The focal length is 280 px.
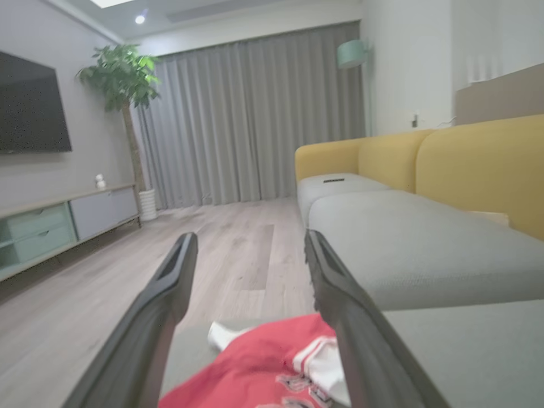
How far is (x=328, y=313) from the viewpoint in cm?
8.3

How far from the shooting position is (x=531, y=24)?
4.822ft

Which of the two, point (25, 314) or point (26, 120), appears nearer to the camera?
point (25, 314)

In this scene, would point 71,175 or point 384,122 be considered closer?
point 71,175

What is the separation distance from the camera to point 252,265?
1.681 metres

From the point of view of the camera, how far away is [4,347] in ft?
3.355

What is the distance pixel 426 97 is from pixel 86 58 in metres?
3.259

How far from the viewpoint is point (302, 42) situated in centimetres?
363.6

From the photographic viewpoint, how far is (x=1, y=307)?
1.369 metres

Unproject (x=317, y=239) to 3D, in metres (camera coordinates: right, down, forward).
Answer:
(0.017, 0.013, 0.104)

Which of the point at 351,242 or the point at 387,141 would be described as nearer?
the point at 351,242

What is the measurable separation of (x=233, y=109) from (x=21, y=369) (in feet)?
11.439

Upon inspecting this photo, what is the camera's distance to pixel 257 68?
369.7 centimetres

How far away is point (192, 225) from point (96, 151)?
134.0 centimetres

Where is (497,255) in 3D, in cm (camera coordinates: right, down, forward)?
(54.7, 12.6, 69.4)

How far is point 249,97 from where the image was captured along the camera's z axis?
147.87 inches

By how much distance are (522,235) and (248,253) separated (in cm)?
140.7

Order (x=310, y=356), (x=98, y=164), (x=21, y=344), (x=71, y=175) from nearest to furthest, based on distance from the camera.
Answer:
(x=310, y=356) < (x=21, y=344) < (x=71, y=175) < (x=98, y=164)

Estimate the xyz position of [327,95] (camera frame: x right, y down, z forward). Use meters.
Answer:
(0.711, -1.411, 3.725)

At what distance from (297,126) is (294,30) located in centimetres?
116.3

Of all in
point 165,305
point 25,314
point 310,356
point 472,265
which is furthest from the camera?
point 25,314

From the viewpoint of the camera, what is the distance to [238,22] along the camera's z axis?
354.7 cm

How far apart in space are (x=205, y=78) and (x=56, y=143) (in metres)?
2.134
